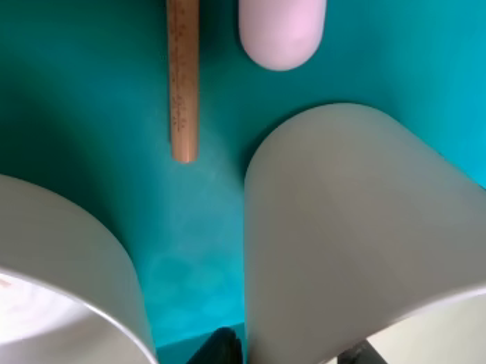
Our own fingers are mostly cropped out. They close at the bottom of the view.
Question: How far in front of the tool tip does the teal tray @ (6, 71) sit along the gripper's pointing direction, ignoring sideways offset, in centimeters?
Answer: 4.3 centimeters

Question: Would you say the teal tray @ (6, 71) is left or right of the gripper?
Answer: left

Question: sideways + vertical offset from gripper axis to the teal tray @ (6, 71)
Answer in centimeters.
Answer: 7.1 centimeters left, then 4.9 centimeters up

